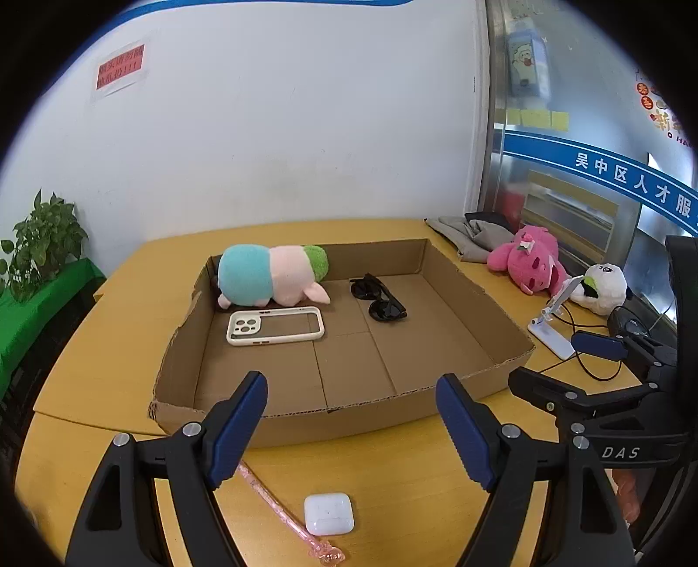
(1) i need the depth for point (420, 187)
[A] 94.7 cm
[B] 173.1 cm
Solution: A
(2) What depth does the camera see point (244, 189) at?
[A] 52.3 cm
[B] 125.5 cm
[C] 81.0 cm
[D] 194.3 cm
Solution: C
(3) Point (443, 150) — depth?
[A] 18.4 cm
[B] 52.1 cm
[C] 87.7 cm
[D] 30.9 cm
Solution: C
(4) Would you say point (284, 459) is behind point (341, 298), depth-wise, from the camera's view?
[A] No
[B] Yes
Solution: A
